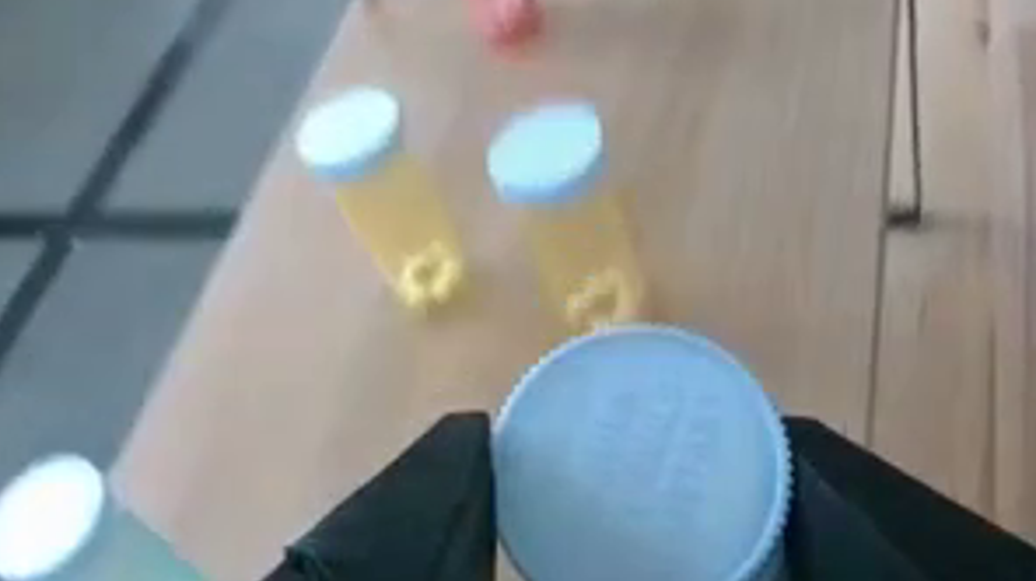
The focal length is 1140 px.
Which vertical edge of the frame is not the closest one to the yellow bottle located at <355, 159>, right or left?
Right.
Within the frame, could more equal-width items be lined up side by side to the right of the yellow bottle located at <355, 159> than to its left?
Yes.
